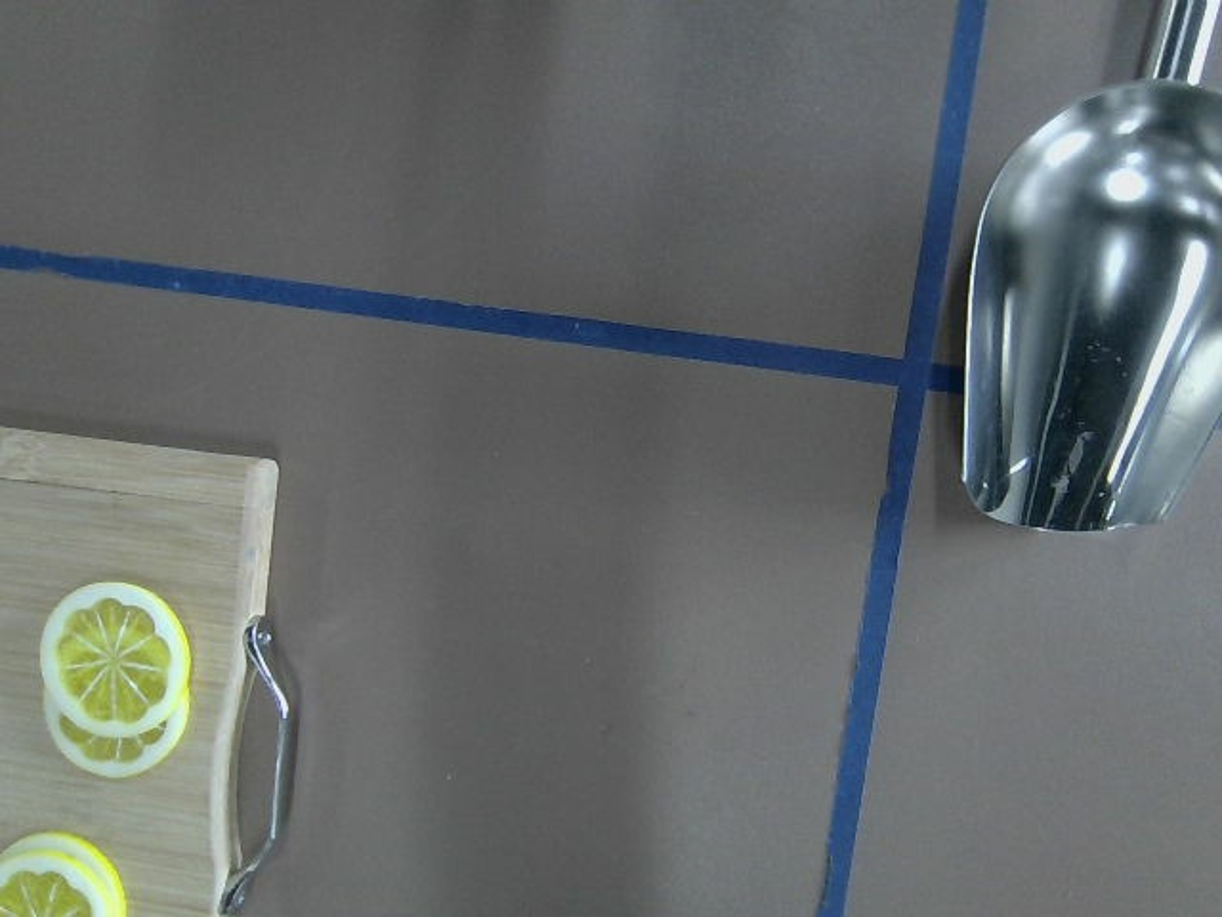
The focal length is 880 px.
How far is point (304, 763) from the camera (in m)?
0.351
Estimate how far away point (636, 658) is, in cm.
33.7
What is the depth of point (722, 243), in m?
0.328
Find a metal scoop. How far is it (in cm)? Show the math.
Position in the image: (1093, 405)
Endpoints: (1092, 96), (1092, 528)
Span in the image = 528 − 96 = 432 px
Physical span ≈ 14.0 cm
Distance from the camera = focal length × physical span / span in the image = 880 × 14.0 / 432 = 28.5 cm
